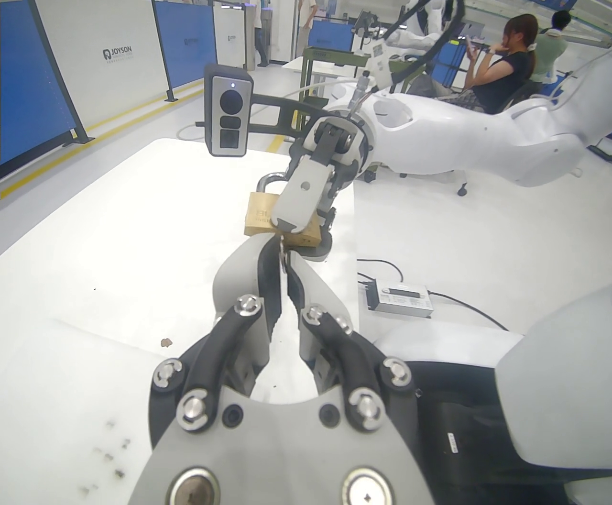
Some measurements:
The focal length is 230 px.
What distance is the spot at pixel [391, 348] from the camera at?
About 0.586 m.
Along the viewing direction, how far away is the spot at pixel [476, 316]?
About 1.058 m.
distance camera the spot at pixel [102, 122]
About 2.145 m.
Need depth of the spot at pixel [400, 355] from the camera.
About 0.570 m.
